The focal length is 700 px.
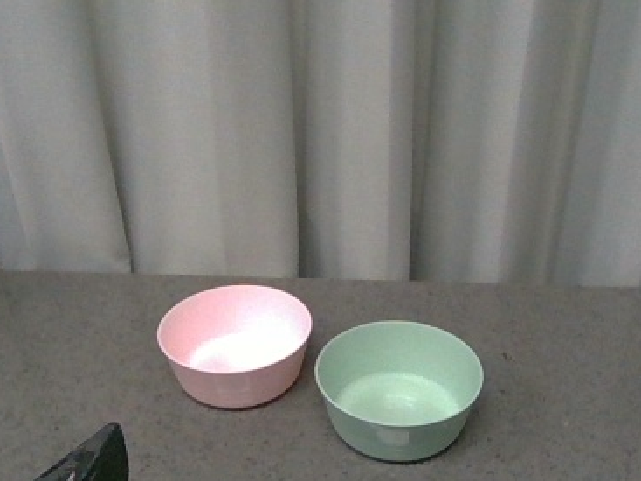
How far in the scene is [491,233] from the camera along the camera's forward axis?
2.221 ft

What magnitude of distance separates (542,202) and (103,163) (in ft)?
1.391

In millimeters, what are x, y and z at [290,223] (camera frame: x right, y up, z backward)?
(-28, 16, -682)

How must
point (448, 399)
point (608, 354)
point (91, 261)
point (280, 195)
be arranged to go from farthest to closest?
point (91, 261) → point (280, 195) → point (608, 354) → point (448, 399)

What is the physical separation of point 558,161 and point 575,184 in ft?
0.105

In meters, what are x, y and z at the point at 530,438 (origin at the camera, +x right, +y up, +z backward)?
(0.150, -0.141, -0.484)

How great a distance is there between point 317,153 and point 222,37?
13.6cm

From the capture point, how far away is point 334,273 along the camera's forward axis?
71.1cm

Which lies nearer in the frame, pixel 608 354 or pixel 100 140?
pixel 608 354

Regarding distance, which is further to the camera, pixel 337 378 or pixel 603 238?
pixel 603 238

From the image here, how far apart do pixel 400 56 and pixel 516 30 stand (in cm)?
9.9

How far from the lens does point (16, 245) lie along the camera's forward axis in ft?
2.367

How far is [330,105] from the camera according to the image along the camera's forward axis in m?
0.633

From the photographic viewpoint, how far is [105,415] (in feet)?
1.698

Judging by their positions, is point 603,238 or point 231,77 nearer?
point 231,77

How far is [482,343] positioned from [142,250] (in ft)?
1.157

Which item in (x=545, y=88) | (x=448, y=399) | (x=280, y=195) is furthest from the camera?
(x=280, y=195)

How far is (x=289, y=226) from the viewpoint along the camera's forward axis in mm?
683

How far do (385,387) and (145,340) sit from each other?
216 millimetres

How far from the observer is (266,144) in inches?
25.07

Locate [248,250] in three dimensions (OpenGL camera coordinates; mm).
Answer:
(-70, -11, -690)

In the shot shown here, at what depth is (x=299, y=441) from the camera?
0.488m

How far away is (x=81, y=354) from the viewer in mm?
589
